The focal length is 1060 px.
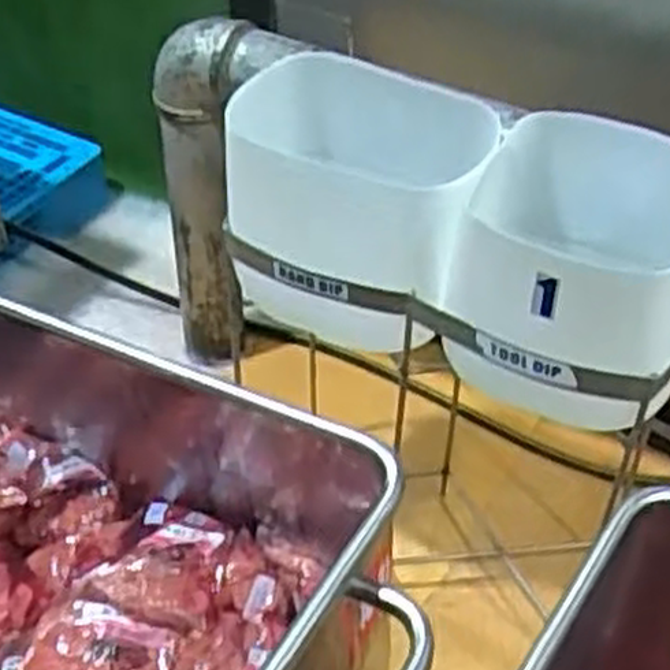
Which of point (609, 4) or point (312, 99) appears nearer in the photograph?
point (312, 99)

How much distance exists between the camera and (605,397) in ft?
3.893

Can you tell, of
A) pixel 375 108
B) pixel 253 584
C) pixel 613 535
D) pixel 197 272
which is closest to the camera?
pixel 613 535

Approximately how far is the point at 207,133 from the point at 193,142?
0.112 ft

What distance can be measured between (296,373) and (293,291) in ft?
2.087

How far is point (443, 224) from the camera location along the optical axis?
1211mm

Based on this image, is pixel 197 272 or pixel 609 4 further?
pixel 197 272

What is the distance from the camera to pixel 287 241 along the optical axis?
4.320 feet

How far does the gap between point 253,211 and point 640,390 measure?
0.505 m

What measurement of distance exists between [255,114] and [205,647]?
1.902 ft

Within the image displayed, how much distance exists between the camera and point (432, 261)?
123.6 cm

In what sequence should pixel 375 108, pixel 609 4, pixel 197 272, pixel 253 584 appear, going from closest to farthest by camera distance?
1. pixel 253 584
2. pixel 375 108
3. pixel 609 4
4. pixel 197 272

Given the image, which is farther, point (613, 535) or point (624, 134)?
point (624, 134)

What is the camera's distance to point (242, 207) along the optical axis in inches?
50.76

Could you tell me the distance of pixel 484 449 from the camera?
67.68 inches

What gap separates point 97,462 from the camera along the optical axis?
1229 millimetres

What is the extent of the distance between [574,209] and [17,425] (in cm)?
67.8

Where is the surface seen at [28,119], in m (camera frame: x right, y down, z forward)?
(-0.632, -0.445, 2.271)

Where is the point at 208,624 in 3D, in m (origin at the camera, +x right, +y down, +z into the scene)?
(-0.120, 0.276, 1.020)

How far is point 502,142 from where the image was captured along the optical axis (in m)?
1.159

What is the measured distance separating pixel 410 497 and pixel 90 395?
578 millimetres

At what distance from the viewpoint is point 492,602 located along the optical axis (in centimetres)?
162.4

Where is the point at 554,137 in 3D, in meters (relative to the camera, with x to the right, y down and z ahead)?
(0.242, -0.218, 1.161)
